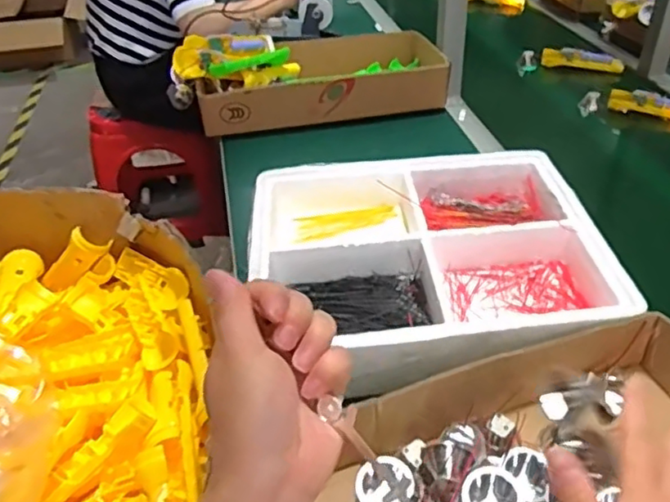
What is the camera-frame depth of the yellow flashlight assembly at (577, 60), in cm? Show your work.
Edge pixels: (539, 57), (624, 65)
True size across the view ≈ 18.0 cm
Size in pixels = √((624 - 539)² + (65 - 57)²) = 85 px
Focal length ≈ 610 px
Distance from the camera = focal length × true size / size in pixels = 610 × 18.0 / 85 = 129.2 cm
